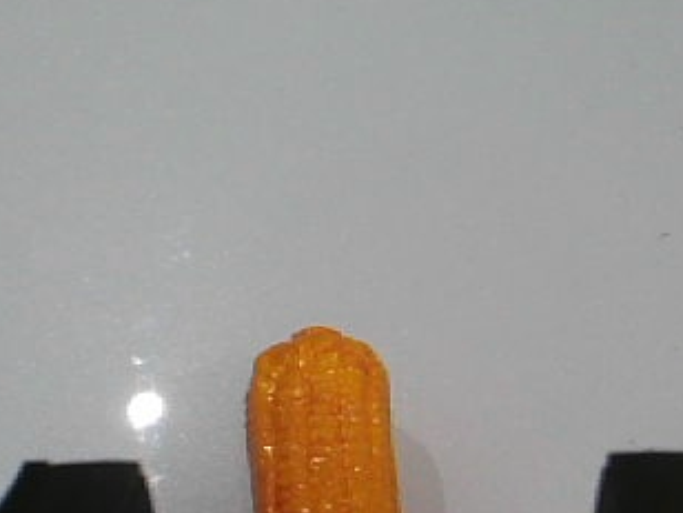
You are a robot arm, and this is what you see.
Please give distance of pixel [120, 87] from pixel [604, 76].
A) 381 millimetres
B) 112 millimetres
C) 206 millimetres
C)
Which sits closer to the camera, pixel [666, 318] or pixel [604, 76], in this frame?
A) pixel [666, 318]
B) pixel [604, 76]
A)
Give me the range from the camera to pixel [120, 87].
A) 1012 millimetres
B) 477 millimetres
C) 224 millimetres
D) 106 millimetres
B)
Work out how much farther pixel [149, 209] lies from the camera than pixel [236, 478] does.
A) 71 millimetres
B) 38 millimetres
A)
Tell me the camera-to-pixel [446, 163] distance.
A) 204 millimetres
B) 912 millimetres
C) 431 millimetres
C)
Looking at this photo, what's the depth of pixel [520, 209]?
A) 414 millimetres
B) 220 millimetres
A)
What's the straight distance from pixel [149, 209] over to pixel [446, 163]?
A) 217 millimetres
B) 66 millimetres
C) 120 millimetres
C)
